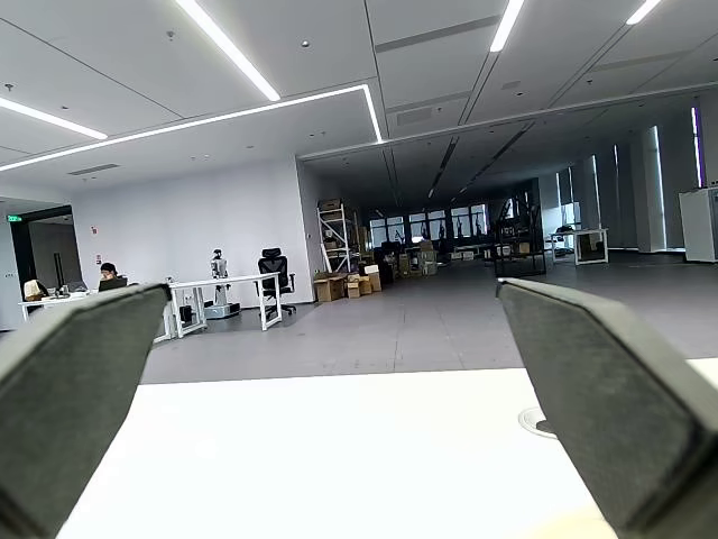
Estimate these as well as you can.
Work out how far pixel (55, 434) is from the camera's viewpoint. About 6.0 cm.
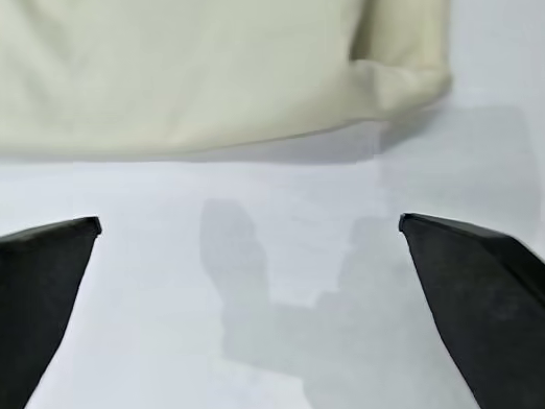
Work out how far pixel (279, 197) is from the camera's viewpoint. About 14.9 cm.
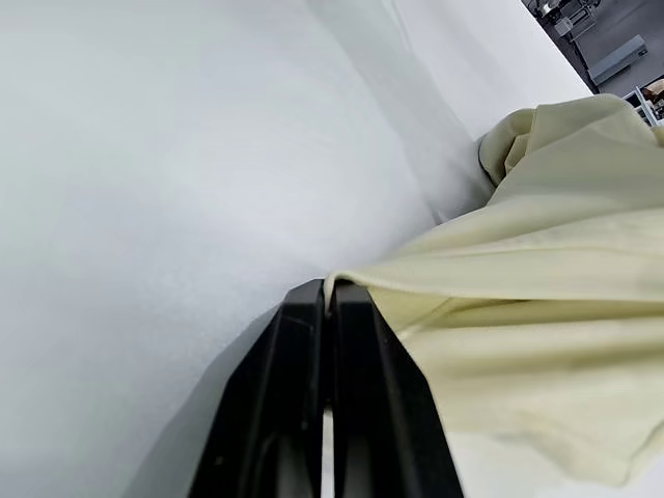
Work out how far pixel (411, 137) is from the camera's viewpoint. About 18.1 cm.
